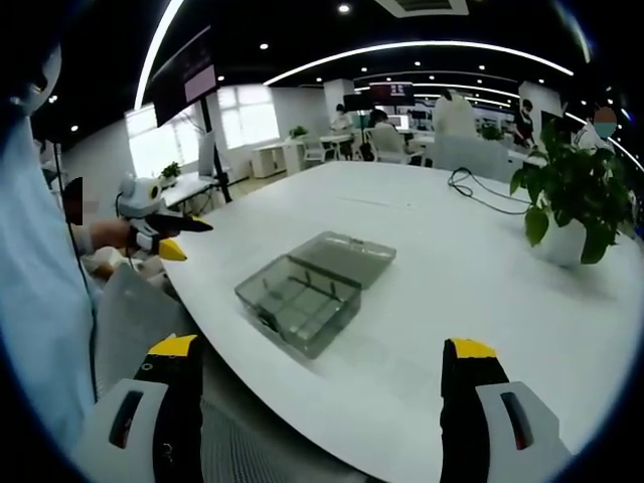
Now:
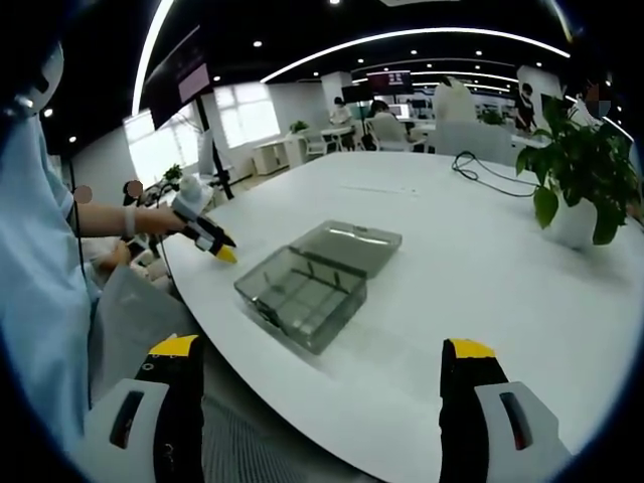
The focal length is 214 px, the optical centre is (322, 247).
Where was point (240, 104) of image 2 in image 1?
[242, 105]
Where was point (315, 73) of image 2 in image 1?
[318, 79]
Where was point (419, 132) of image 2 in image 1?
[417, 144]
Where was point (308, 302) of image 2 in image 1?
[304, 309]
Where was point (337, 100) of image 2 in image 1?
[339, 107]
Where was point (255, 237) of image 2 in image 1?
[252, 243]
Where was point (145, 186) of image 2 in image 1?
[142, 182]
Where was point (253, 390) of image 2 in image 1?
[250, 391]
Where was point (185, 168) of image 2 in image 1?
[183, 166]
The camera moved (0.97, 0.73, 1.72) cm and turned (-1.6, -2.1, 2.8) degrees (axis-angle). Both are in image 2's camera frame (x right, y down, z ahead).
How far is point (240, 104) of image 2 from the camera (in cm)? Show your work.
Match in image 1: (242, 105)
Lens distortion: too large to triangulate
Depth by eye ≈ 409.9 cm
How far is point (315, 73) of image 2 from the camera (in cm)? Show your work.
Match in image 1: (318, 79)
Lens distortion: too large to triangulate
Depth by eye ≈ 456.1 cm
